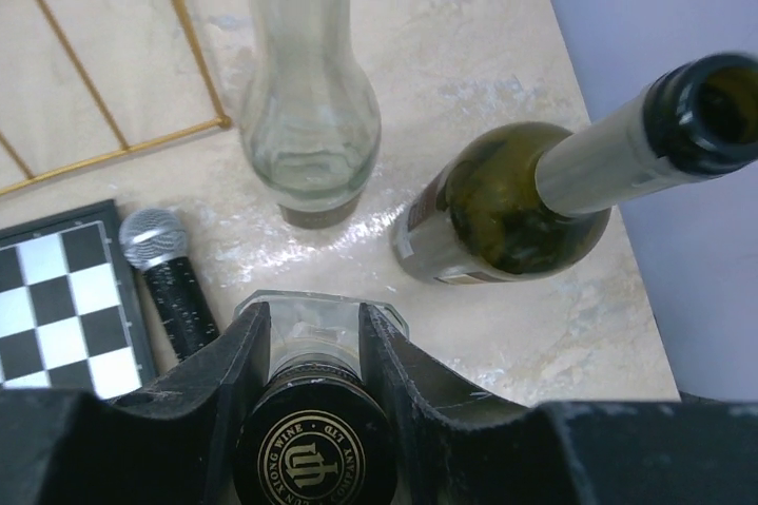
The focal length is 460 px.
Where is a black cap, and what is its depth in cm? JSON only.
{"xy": [315, 446], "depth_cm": 9.3}
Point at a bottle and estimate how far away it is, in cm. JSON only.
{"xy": [309, 120], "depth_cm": 19.9}
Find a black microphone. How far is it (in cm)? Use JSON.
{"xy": [151, 233], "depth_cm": 34.8}
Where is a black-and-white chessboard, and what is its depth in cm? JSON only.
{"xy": [2, 310], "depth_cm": 37.2}
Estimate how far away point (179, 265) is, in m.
0.357
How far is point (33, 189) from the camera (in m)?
0.400
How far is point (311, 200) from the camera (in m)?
0.262
